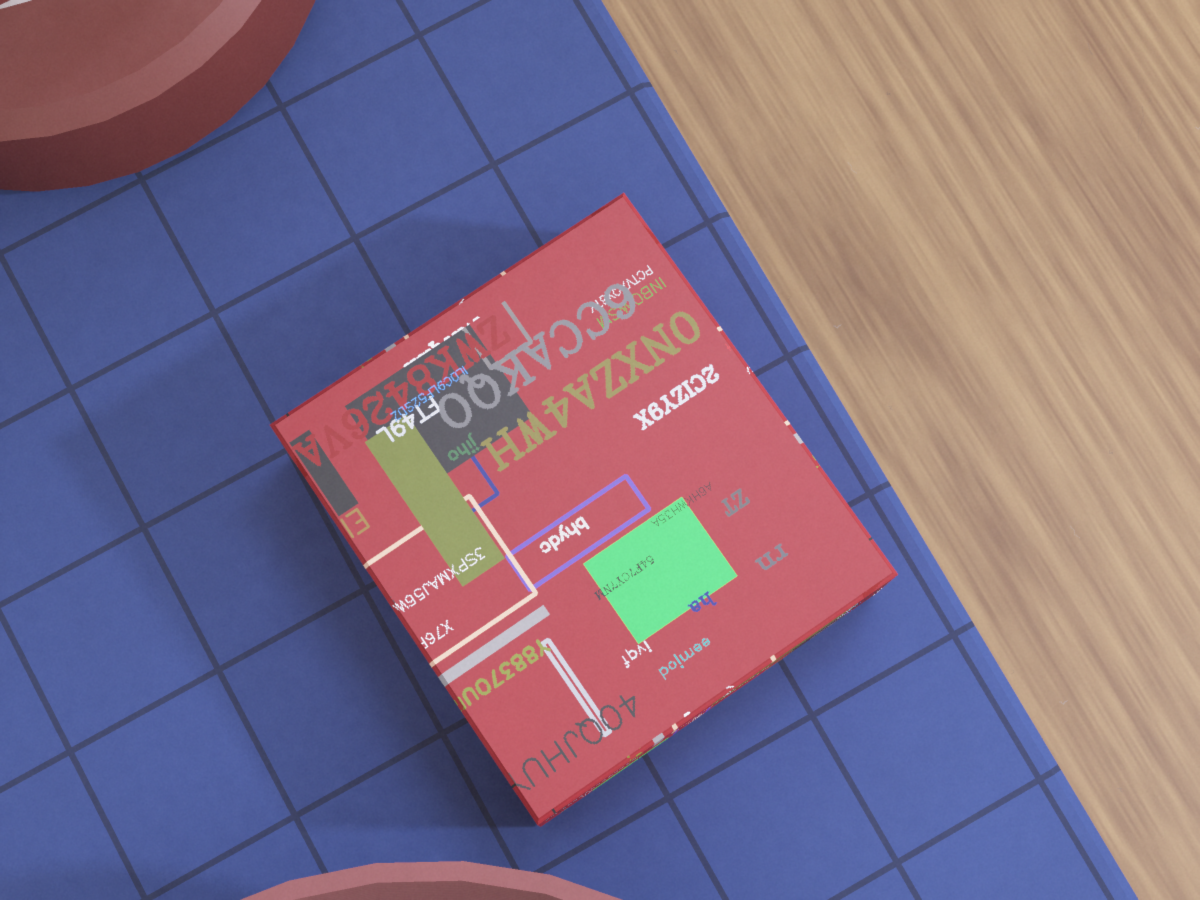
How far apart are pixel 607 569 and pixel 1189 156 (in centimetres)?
83.9

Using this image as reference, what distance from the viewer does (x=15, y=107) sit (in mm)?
347

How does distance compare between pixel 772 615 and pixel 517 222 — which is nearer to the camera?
pixel 772 615

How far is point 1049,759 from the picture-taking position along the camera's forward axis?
0.36 metres

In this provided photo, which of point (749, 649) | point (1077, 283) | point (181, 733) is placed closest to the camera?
point (749, 649)

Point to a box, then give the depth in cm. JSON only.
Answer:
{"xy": [583, 507], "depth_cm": 34.1}

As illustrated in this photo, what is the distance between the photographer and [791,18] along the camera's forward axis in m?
1.11

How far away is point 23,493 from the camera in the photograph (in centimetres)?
37.0

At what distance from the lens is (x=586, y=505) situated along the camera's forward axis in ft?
1.12

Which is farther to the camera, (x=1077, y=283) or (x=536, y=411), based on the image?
(x=1077, y=283)

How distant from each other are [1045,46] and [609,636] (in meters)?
0.84

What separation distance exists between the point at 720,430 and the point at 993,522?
0.74 metres

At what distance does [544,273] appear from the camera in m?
0.35

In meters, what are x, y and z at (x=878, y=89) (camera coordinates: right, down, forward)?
(0.151, -0.195, 1.102)

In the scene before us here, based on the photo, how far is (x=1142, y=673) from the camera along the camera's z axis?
1042mm

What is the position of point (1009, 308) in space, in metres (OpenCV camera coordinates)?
(0.217, -0.075, 1.079)

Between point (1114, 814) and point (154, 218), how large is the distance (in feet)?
2.52

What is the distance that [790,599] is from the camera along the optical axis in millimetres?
339
